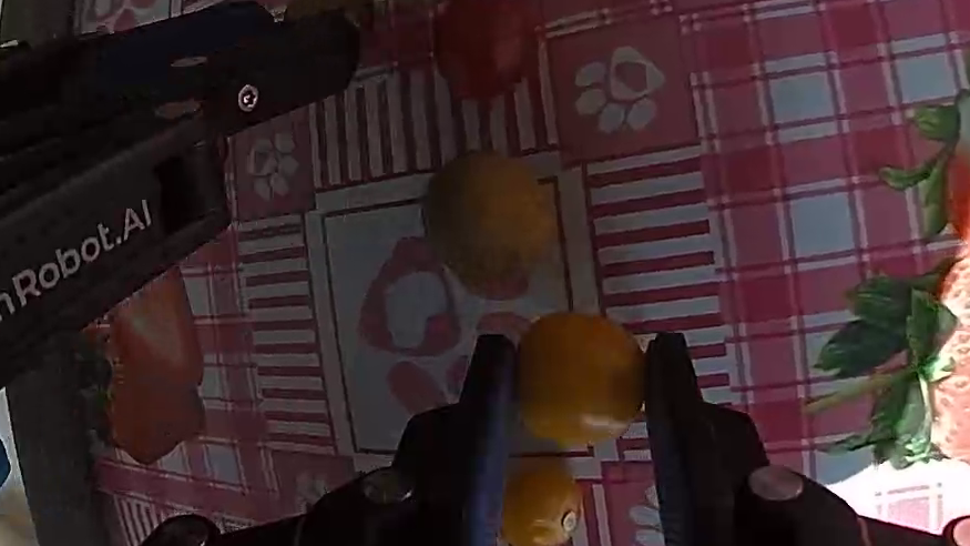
Not the pixel distance, the real one: how far is the yellow-green fruit at (488, 219) from the orange cherry tomato at (581, 375), in mm? Answer: About 36mm
Would a ruler show the yellow-green fruit as wider than 14mm? Answer: Yes
distance camera the yellow-green fruit
(Unit: mm) Answer: About 129mm
